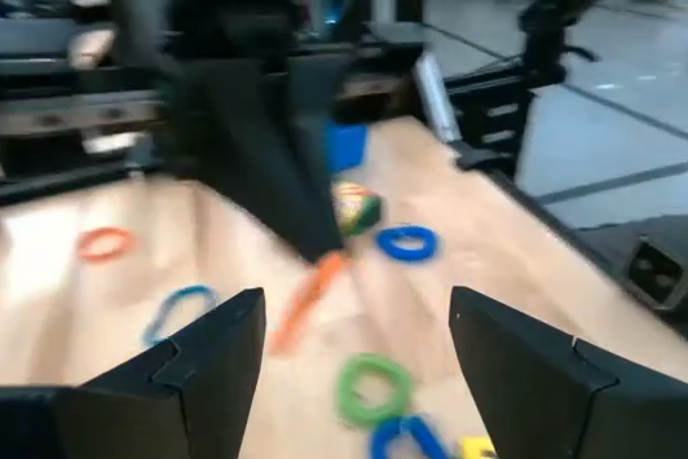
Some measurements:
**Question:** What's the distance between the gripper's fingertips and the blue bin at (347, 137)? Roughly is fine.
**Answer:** Approximately 41 cm.

